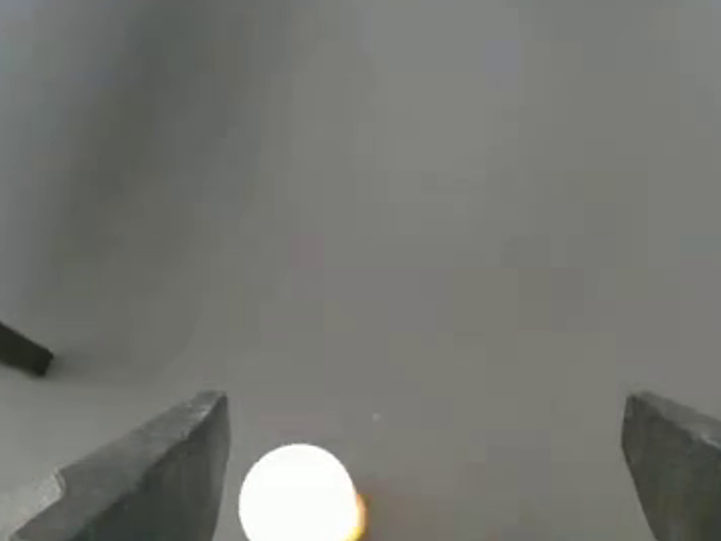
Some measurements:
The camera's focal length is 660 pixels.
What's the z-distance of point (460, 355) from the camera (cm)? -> 22.4 centimetres
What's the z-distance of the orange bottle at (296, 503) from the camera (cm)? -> 15.1 centimetres
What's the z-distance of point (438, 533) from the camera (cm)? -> 20.2 centimetres
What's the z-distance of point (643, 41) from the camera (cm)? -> 26.8 centimetres
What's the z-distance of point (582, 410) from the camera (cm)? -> 21.3 centimetres
